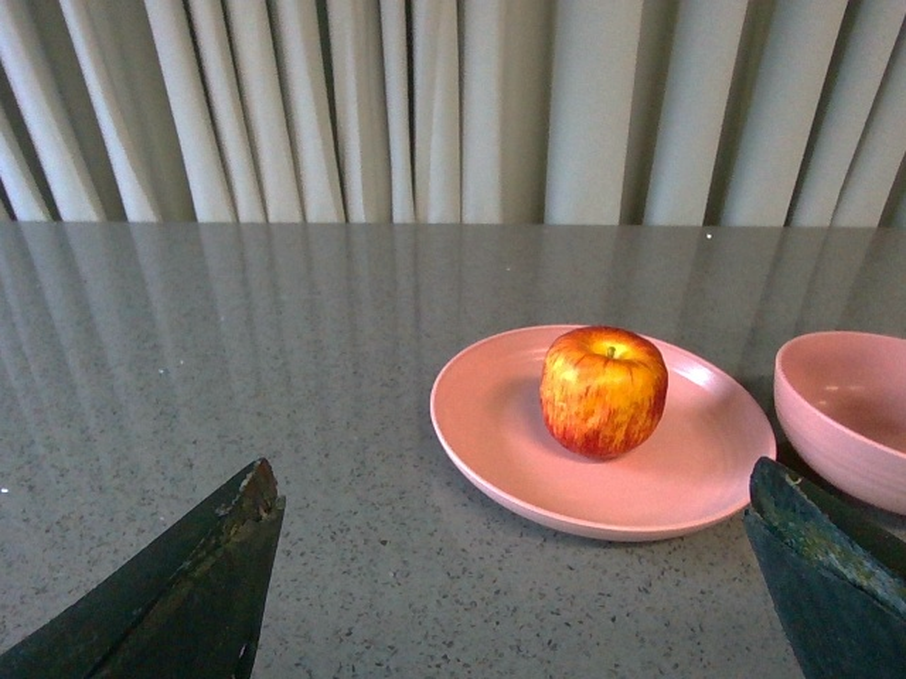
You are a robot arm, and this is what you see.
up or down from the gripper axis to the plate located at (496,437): down
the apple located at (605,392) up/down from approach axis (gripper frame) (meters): down: 0.09
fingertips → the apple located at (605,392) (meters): 0.20
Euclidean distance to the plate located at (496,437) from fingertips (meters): 0.24
